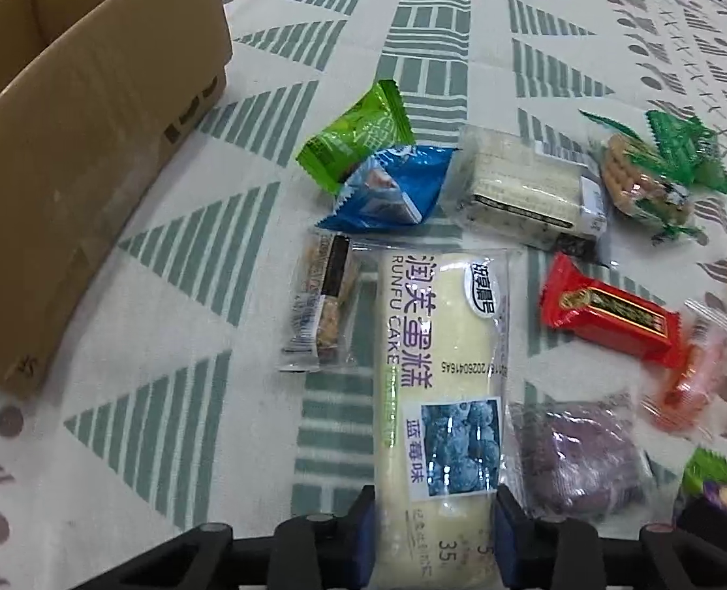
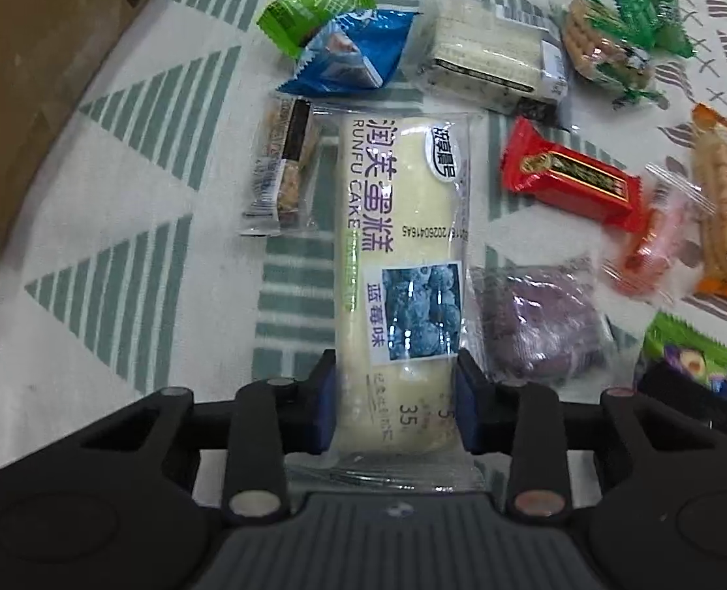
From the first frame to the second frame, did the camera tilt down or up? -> Down.
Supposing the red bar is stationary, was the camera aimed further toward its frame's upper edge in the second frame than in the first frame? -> No.
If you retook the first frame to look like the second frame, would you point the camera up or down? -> Down.
